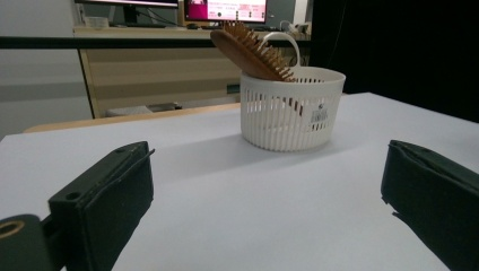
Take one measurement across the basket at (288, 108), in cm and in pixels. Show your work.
Physical span ≈ 14.0 cm
Edges: (240, 82), (337, 107)
Span in the image = sqrt((337 - 240)^2 + (107 - 82)^2) = 100 px
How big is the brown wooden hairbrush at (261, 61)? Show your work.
Physical span ≈ 10.0 cm
Edges: (222, 29), (284, 80)
Span in the image = sqrt((284 - 222)^2 + (80 - 29)^2) = 80 px
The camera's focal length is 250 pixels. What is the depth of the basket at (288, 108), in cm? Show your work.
Distance = focal length * physical span / span in the image = 250 * 14.0 / 100 = 35.0 cm
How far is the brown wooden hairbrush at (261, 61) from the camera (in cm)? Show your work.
Distance = focal length * physical span / span in the image = 250 * 10.0 / 80 = 31.2 cm
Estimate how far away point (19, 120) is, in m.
1.181
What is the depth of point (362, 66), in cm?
153.9
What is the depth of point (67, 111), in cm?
125.7
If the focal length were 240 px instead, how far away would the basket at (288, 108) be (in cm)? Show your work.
Distance = focal length * physical span / span in the image = 240 * 14.0 / 100 = 33.6 cm
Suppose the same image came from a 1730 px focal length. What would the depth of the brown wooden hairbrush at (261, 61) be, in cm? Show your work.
Distance = focal length * physical span / span in the image = 1730 * 10.0 / 80 = 216.2 cm
